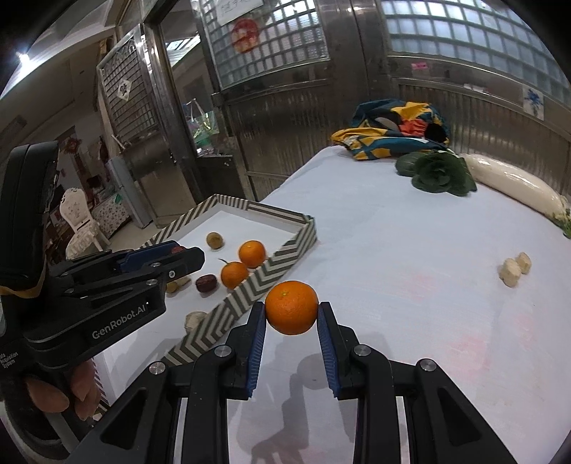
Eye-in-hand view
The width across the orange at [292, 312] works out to 3cm.
